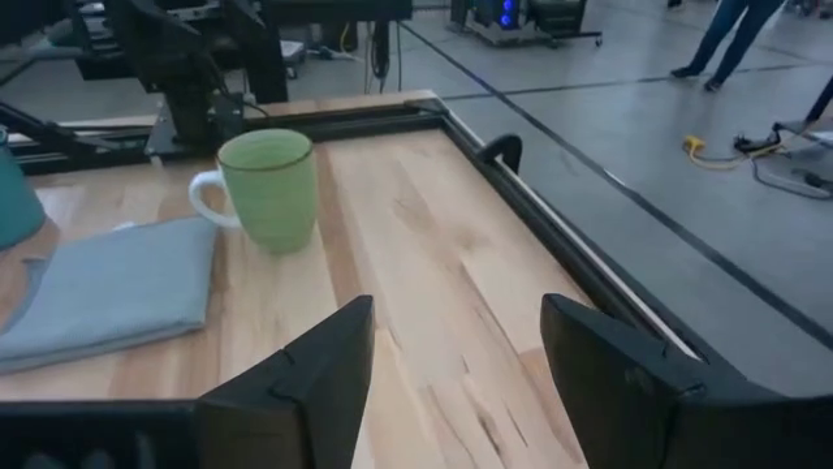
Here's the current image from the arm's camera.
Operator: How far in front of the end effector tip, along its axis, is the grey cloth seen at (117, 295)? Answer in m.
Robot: Around 0.223 metres.
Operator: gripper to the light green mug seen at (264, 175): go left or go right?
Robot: Left.
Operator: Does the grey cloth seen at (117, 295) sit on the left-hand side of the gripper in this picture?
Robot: Yes.
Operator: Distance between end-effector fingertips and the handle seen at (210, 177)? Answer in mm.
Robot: Around 357 millimetres.
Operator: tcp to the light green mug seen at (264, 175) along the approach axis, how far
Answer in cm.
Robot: Around 26.4 centimetres.
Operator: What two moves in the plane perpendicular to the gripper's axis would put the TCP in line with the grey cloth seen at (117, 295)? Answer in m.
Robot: Left by 0.268 metres and down by 0.117 metres.
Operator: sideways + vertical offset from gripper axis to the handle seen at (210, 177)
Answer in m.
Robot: Left by 0.205 metres and down by 0.031 metres.
